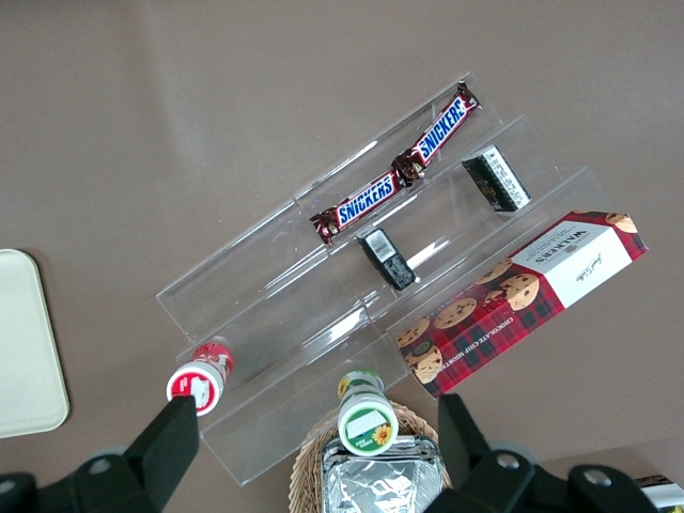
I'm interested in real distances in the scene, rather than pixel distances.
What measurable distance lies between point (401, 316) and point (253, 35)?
42.1 centimetres

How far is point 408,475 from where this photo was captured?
542mm

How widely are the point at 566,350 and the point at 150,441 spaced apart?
62.7 cm

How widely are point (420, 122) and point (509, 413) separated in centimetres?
43.7

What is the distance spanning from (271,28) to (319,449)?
1.843 ft

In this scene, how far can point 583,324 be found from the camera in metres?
0.612

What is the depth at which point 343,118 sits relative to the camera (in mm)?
575

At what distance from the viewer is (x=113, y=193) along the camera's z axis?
0.570 m

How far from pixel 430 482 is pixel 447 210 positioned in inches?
14.13

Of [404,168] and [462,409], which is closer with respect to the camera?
[462,409]

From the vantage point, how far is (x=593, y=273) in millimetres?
379

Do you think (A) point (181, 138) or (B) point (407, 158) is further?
(A) point (181, 138)

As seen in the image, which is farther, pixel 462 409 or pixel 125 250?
pixel 125 250

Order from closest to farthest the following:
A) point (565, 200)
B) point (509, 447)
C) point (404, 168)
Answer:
1. point (404, 168)
2. point (565, 200)
3. point (509, 447)

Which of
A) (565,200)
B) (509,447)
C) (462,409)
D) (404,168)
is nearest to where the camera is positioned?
(462,409)

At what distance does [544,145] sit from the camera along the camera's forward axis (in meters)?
0.590

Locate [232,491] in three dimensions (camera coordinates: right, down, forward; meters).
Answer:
(-0.170, 0.348, 0.624)

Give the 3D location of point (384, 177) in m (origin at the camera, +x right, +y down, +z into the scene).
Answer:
(0.042, -0.089, 0.498)

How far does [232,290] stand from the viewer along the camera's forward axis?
0.585 m

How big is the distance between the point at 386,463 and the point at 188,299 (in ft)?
1.114

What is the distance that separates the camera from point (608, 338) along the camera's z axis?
618 millimetres

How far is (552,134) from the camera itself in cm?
58.9

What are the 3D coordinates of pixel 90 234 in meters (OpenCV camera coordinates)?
(-0.346, -0.025, 0.572)
